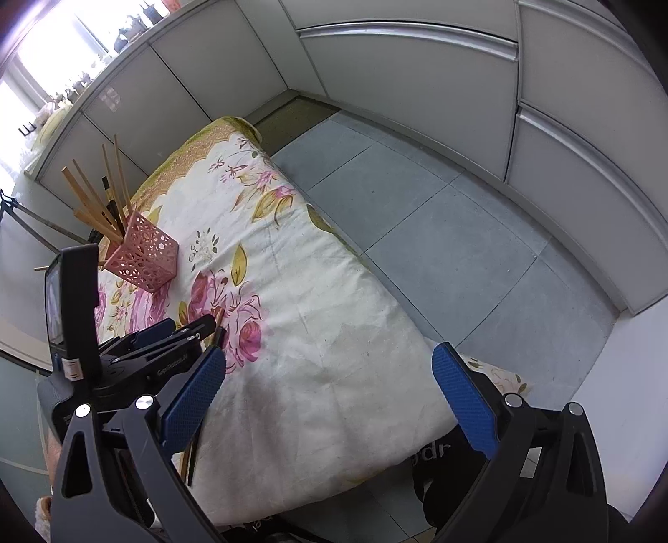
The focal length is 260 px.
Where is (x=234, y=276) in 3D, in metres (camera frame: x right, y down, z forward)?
(-0.107, 0.000, 0.279)

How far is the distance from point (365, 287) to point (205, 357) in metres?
0.15

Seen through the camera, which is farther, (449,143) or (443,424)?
(449,143)

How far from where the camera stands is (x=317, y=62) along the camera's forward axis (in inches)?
26.02

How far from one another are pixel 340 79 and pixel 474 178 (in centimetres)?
52.7

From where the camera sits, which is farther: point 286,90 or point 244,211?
point 286,90

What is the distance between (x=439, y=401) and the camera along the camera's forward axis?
6.16 inches

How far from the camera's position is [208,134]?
51.6cm

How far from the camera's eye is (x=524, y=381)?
0.19 m

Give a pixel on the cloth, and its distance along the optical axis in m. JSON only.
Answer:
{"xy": [334, 317], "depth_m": 0.212}

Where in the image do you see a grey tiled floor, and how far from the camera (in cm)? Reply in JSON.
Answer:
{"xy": [438, 234], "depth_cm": 55.2}

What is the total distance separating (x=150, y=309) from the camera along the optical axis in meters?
0.33

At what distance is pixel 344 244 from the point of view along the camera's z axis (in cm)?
25.3

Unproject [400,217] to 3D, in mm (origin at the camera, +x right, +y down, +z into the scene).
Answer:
(175, -143, 605)

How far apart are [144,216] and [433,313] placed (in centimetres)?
67.2

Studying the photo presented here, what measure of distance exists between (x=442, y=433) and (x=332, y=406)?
0.09 m

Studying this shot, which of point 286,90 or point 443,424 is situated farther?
point 286,90

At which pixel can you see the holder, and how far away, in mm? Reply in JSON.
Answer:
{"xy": [144, 257], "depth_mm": 280}

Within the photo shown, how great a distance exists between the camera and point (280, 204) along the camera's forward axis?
0.30 metres

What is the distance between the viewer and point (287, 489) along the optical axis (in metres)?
0.16
